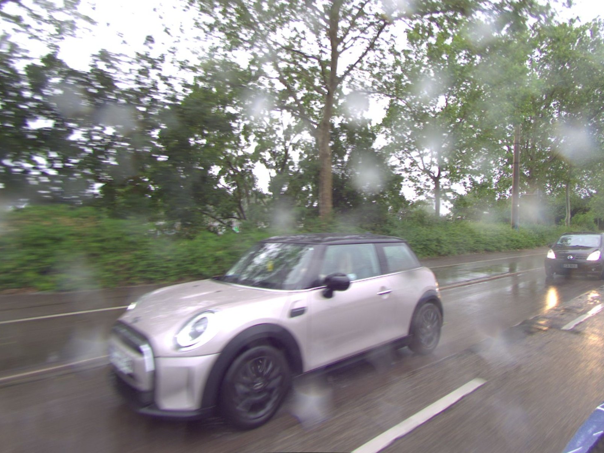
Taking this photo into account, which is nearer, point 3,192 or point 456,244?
point 3,192

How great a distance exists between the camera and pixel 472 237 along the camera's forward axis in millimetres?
19358

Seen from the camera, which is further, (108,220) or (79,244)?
(108,220)

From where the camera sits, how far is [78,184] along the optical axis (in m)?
10.2

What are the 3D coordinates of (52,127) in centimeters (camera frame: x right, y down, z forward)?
(-628, -241, 953)

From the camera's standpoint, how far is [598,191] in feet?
148

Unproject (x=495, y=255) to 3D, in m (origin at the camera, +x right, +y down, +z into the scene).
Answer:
(9.69, 1.36, 18.56)

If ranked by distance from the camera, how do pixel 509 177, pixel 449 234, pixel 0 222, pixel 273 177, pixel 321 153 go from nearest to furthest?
1. pixel 0 222
2. pixel 321 153
3. pixel 273 177
4. pixel 449 234
5. pixel 509 177

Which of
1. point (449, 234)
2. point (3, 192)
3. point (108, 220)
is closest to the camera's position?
point (108, 220)

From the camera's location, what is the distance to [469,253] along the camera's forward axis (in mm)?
18530

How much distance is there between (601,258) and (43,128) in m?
15.7

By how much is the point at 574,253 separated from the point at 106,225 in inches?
519

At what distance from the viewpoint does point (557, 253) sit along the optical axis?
39.1ft

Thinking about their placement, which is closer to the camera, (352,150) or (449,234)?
(352,150)

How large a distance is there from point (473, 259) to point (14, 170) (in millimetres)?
16253

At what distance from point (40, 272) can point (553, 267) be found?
557 inches

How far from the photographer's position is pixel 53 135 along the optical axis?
937 centimetres

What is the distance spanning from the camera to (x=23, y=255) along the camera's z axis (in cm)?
739

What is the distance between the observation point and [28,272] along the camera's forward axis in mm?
7288

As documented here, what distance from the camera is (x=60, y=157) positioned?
9.30 m

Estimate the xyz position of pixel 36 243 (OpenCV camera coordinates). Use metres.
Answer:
(-5.31, 0.33, 7.62)

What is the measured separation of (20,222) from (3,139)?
409 cm

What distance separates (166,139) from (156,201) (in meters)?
2.28
